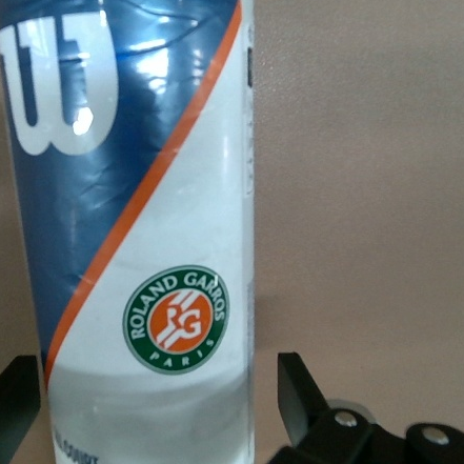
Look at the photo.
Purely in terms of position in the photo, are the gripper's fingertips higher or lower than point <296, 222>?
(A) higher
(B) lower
B
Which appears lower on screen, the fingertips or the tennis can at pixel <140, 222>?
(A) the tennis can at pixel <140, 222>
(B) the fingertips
B
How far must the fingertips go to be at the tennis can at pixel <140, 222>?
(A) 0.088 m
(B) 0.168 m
A
